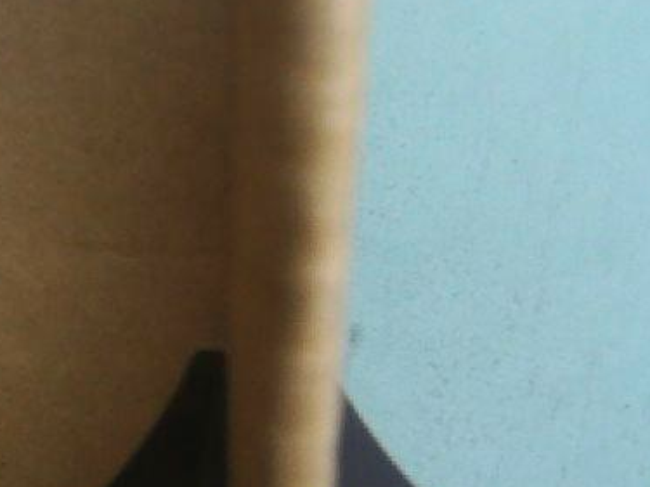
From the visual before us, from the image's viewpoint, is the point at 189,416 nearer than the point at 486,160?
Yes

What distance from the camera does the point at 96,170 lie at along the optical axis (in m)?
0.146

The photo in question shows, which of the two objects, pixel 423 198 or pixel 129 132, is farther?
pixel 423 198

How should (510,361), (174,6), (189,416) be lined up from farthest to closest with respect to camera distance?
1. (510,361)
2. (174,6)
3. (189,416)

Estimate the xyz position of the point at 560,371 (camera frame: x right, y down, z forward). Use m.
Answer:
(0.108, 0.059, 0.413)

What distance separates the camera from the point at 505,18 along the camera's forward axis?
17.27 inches

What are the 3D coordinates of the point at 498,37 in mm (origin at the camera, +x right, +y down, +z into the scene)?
(87, -104, 436)

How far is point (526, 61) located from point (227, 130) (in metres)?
0.320

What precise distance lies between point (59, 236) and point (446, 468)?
0.284 m

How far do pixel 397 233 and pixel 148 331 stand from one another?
0.858ft

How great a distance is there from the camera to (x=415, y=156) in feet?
1.366

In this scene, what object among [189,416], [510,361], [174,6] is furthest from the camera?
[510,361]

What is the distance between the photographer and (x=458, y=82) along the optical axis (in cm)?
42.8

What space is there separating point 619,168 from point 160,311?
13.20 inches

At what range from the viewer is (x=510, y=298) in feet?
1.359

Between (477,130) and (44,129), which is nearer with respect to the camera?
(44,129)

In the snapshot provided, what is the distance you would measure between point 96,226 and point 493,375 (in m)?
0.289

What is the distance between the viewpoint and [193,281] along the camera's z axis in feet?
0.508

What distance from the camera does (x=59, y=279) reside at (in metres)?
0.150

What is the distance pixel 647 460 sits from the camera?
415mm

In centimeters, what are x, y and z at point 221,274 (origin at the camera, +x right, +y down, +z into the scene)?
(-1.9, 0.6, 15.5)

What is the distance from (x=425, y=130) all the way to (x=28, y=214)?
296 millimetres

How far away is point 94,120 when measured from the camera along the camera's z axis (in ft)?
0.470
